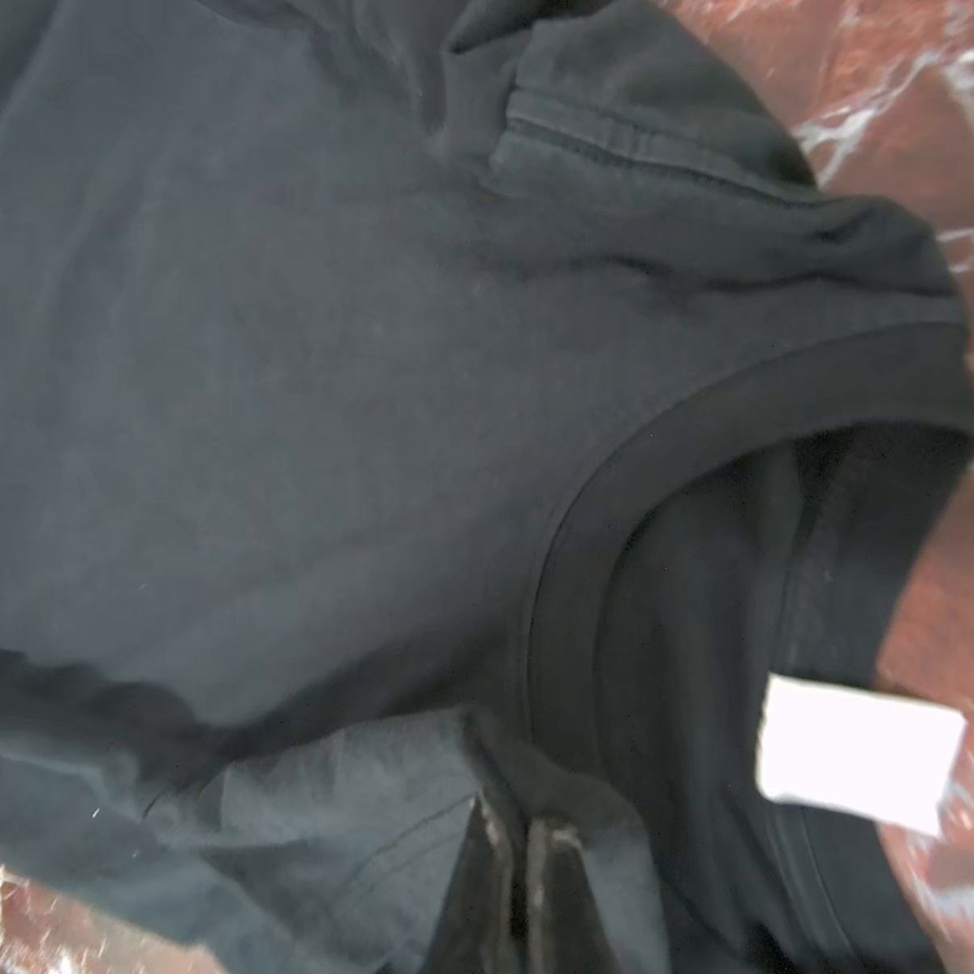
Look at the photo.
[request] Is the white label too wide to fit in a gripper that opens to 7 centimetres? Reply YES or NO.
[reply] NO
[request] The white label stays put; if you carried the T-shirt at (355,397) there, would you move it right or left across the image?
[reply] right
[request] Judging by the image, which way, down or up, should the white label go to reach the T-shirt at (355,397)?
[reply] up
